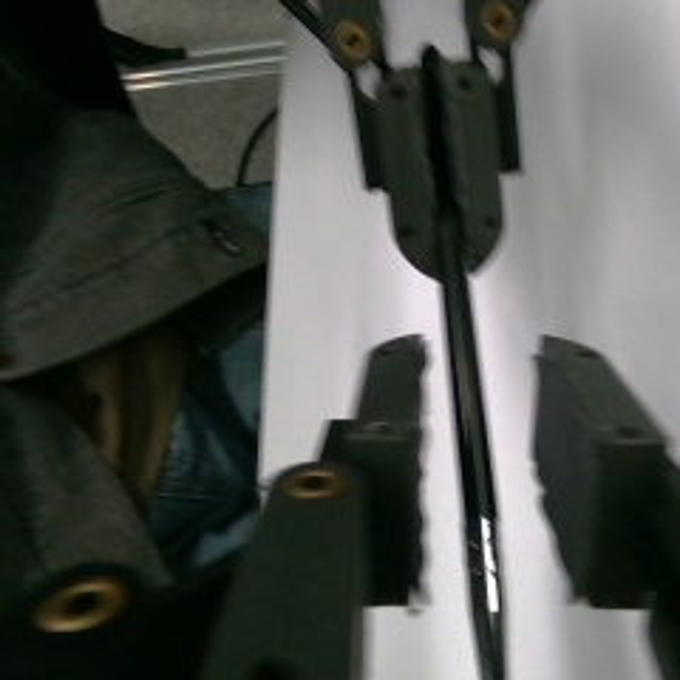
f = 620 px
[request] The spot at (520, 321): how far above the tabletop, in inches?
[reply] 0.0 inches.
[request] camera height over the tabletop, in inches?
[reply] 7.3 inches.
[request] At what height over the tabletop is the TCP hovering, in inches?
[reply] 3.1 inches.
